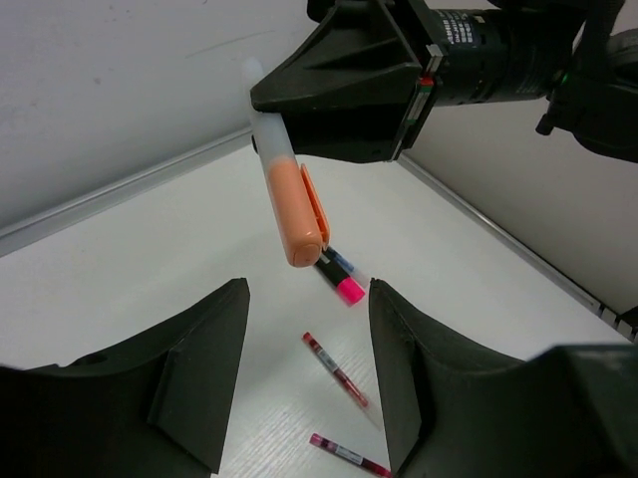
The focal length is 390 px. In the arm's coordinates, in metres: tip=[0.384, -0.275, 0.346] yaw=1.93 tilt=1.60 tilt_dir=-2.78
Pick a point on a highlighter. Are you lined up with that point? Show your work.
Highlighter: at (304, 231)
Spot straight below the gripper: (248, 473)
Error right in the image ≈ -0.003 m
Error up in the image ≈ 0.015 m
Image right, in the arm's axes = (cos(yaw), sin(yaw)) = (cos(1.93), sin(1.93)) = (-0.352, 0.936)
Image up, in the arm's axes = (-sin(yaw), cos(yaw)) = (-0.936, -0.352)
Move = error right × image right + error up × image up = -0.003 × (-0.352, 0.936) + 0.015 × (-0.936, -0.352) = (-0.013, -0.008) m
Goal = tip + move = (0.384, -0.275) + (-0.013, -0.008) = (0.371, -0.283) m
Length of the move = √((-0.013)² + (-0.008)²) = 0.015 m
Lined up (within 0.02 m)? 0.015 < 0.02, so yes
